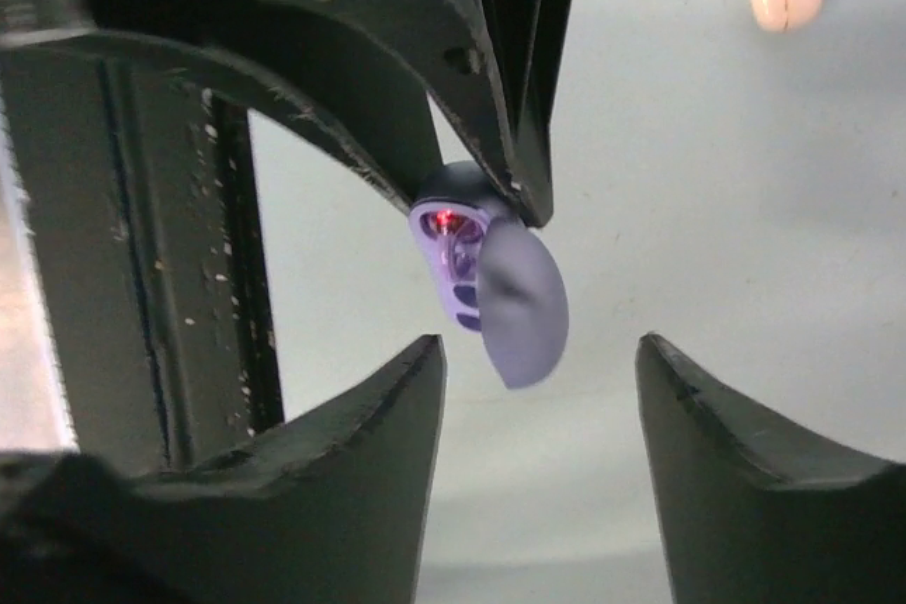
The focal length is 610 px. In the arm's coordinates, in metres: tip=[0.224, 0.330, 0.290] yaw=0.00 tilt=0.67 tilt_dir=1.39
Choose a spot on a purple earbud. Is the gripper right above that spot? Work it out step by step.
Purple earbud: pixel (495, 268)
Going straight down, the gripper lands at: (536, 333)
Error right in the picture ≈ -0.010 m
Error up in the picture ≈ 0.017 m
Picture right, in the arm's axes = (cos(yaw), sin(yaw)) = (cos(0.00), sin(0.00)) = (1.000, 0.000)
Picture up, in the arm's axes = (-sin(yaw), cos(yaw)) = (0.000, 1.000)
Move = error right · picture right + error up · picture up = -0.010 · (1.000, 0.000) + 0.017 · (0.000, 1.000) = (-0.010, 0.017) m
Target = tip + move = (0.224, 0.330) + (-0.010, 0.017) = (0.214, 0.347) m
Distance to move = √((-0.010)² + 0.017²) = 0.01972 m
Lined up (within 0.02 m)? 0.01972 < 0.02, so yes
